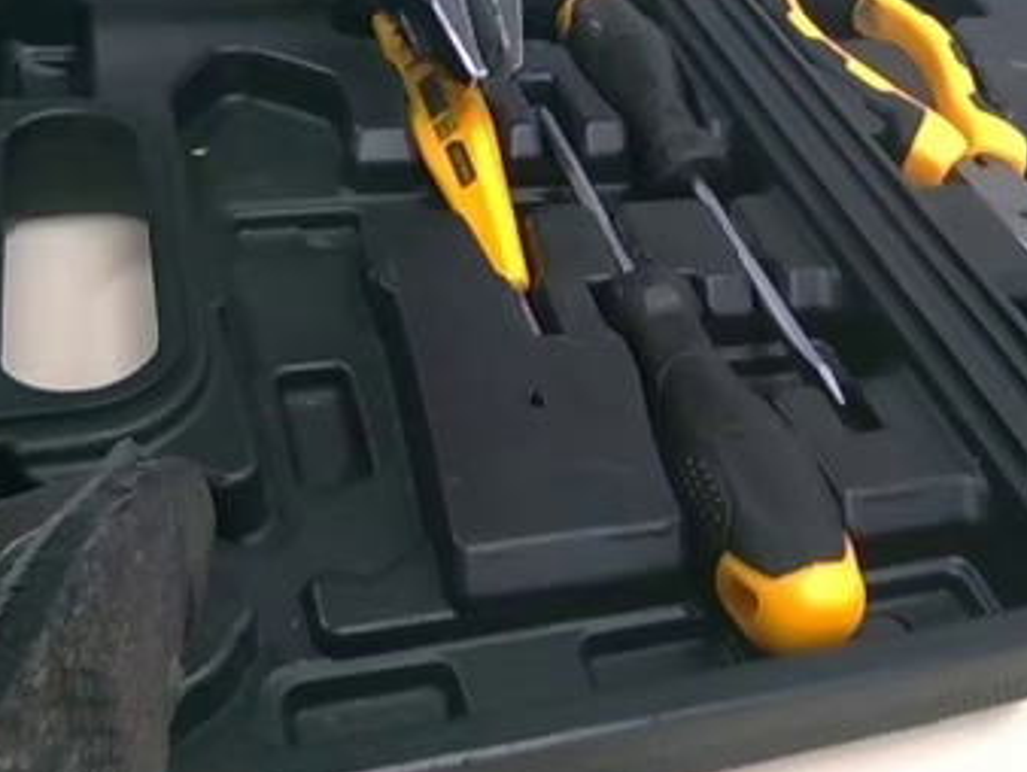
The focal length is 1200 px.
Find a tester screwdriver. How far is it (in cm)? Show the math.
Location: (460, 189)
Endpoints: (425, 163), (496, 138)
Span in pixels = √((496 − 425)² + (163 − 138)²) = 75 px
True span ≈ 1.7 cm
Depth = focal length × true span / span in pixels = 1200 × 1.7 / 75 = 27.2 cm
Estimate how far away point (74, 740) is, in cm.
6.8
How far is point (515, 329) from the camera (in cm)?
23.0
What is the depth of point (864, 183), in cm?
27.5
